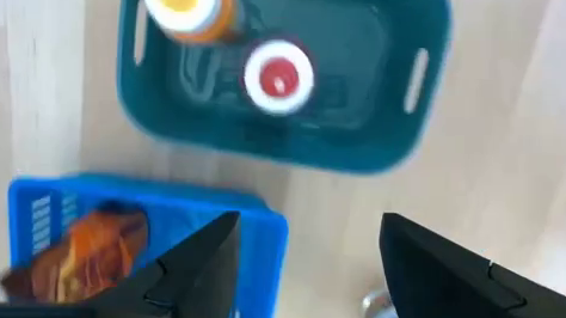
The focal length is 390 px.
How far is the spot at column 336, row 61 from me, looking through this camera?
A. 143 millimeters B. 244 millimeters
B

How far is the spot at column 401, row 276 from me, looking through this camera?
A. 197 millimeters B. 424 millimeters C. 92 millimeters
C

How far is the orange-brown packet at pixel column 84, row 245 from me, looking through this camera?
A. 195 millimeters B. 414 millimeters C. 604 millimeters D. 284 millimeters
A

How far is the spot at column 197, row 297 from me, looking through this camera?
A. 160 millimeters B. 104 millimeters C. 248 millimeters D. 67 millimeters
D

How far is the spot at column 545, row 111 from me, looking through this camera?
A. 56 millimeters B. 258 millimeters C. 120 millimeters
B

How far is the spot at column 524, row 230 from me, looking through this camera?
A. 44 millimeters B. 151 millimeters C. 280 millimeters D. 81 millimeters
C

